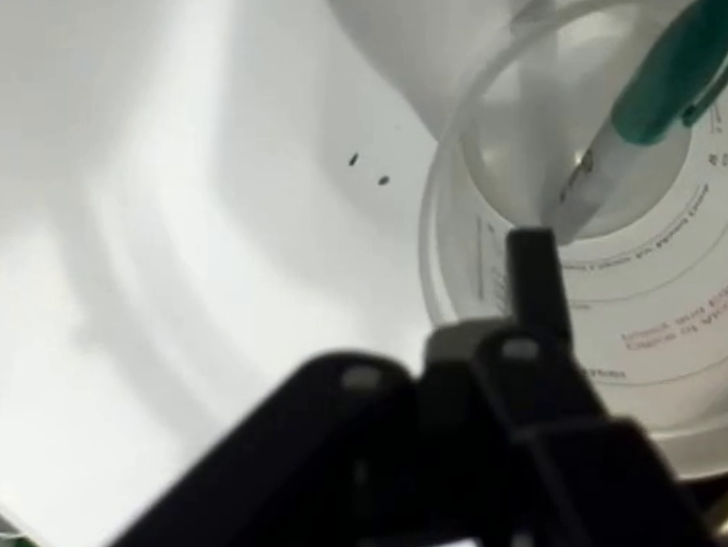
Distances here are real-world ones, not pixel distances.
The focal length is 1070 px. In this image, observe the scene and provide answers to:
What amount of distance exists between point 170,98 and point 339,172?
4.8cm

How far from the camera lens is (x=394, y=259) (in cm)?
29.9

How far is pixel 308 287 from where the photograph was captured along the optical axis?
0.301m

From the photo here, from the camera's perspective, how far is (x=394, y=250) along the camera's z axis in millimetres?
298

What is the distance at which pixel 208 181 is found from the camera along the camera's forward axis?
292mm

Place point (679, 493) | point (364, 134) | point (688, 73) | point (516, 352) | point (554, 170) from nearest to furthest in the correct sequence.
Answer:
point (679, 493) → point (516, 352) → point (688, 73) → point (554, 170) → point (364, 134)

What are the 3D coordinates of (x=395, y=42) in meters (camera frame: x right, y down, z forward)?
(0.009, -0.062, 0.282)

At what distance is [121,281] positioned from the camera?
0.300 meters

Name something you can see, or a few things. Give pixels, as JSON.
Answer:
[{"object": "cup", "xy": [696, 351]}]

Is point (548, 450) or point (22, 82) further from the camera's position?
point (22, 82)

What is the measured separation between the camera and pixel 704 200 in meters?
0.252

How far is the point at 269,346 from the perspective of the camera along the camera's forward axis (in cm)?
30.6

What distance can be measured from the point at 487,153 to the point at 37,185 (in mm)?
121

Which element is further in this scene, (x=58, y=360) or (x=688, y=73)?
(x=58, y=360)

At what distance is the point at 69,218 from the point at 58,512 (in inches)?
3.36

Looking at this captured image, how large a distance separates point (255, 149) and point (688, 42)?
0.142 meters

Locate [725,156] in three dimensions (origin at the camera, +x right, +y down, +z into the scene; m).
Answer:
(0.086, -0.028, 0.246)

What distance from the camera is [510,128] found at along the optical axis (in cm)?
26.2
